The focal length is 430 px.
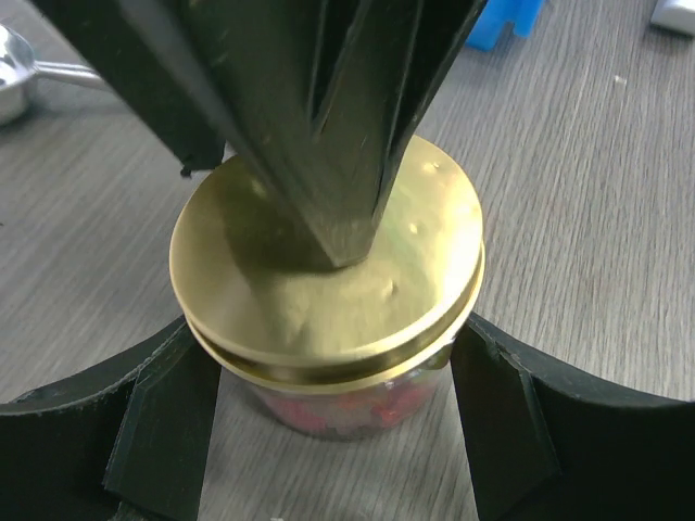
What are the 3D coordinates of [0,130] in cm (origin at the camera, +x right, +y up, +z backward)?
(-18.4, 7.0, -22.3)

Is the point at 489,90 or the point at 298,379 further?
the point at 489,90

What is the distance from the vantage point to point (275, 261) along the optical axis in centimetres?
10.4

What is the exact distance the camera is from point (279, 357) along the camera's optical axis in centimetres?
8.9

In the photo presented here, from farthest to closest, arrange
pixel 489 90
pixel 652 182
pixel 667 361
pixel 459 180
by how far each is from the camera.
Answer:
1. pixel 489 90
2. pixel 652 182
3. pixel 667 361
4. pixel 459 180

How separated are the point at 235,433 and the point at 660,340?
0.170m

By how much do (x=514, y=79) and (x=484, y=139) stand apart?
0.054 m

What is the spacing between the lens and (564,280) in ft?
0.599

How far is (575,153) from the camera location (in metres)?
0.218

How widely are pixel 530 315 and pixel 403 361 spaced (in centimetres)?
10.2

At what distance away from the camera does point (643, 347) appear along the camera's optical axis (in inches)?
6.62

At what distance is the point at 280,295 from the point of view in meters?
0.098

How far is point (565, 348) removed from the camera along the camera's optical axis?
0.168 m

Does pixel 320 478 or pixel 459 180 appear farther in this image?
pixel 320 478

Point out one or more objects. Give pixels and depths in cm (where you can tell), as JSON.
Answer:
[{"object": "glass jar", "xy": [348, 404]}, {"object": "gold lid", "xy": [326, 277], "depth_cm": 9.9}]

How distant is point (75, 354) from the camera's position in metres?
0.166

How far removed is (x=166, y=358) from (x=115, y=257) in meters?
0.113

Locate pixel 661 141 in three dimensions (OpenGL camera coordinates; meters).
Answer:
(0.166, 0.064, -0.223)
